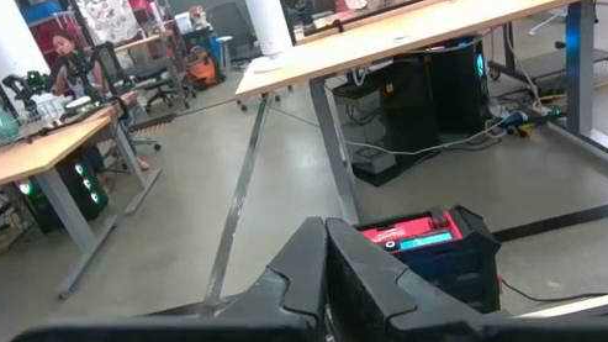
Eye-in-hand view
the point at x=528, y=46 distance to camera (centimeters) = 315.2
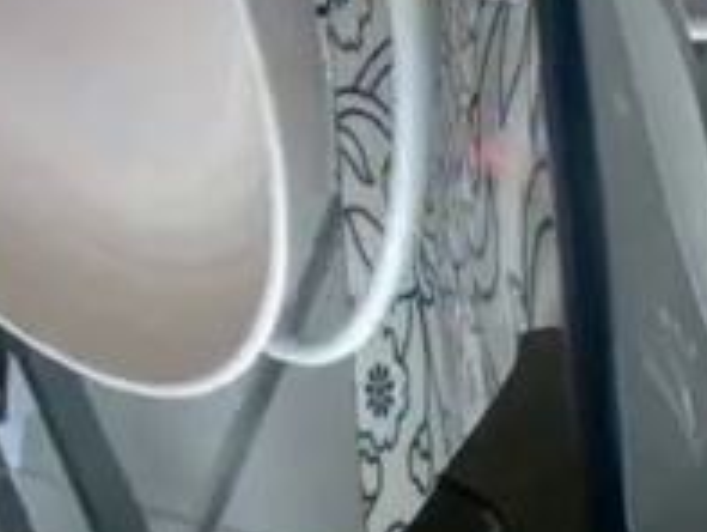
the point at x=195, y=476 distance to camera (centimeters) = 334.1
